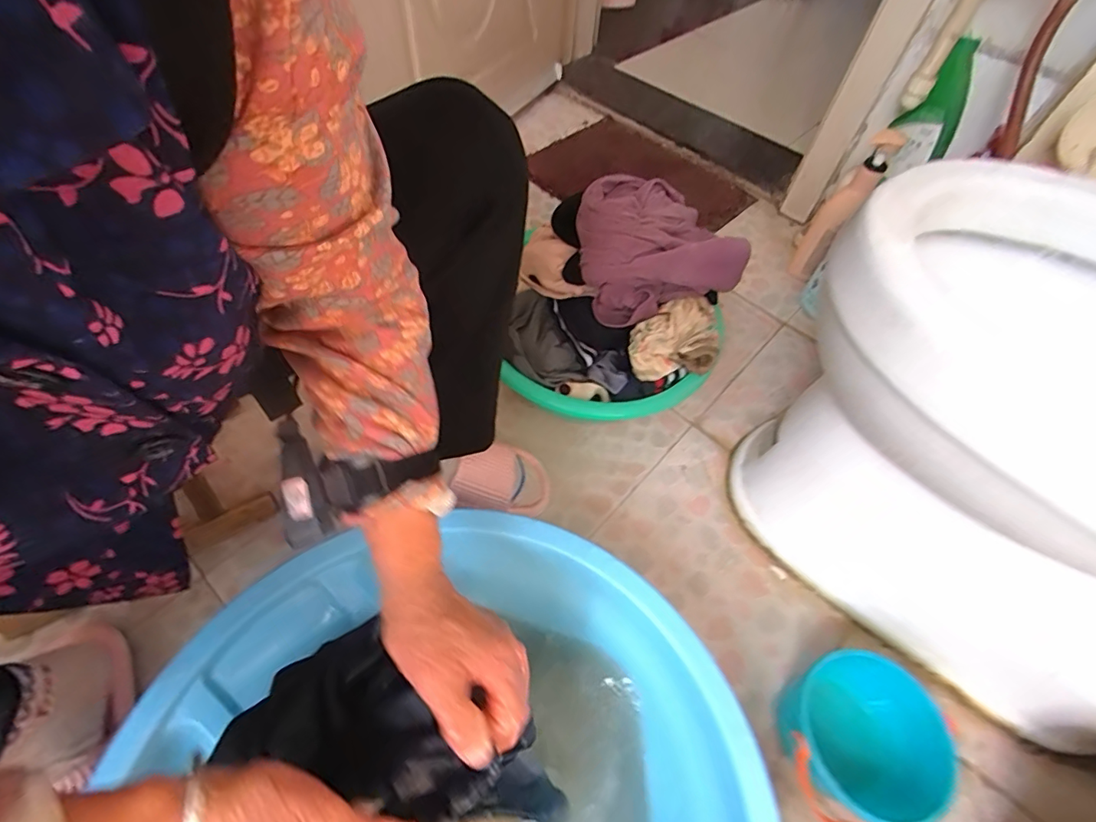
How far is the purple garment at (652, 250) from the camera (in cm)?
62.5
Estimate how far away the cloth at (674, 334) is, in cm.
63.9
